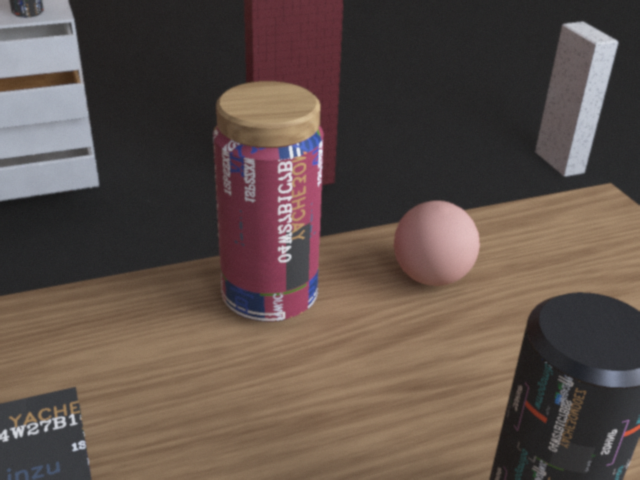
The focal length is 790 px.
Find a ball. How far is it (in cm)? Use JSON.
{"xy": [436, 243], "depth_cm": 49.9}
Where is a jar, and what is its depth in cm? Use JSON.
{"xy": [268, 198], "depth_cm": 44.0}
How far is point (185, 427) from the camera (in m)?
0.427
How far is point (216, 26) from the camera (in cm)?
339.7
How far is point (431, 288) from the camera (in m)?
0.533
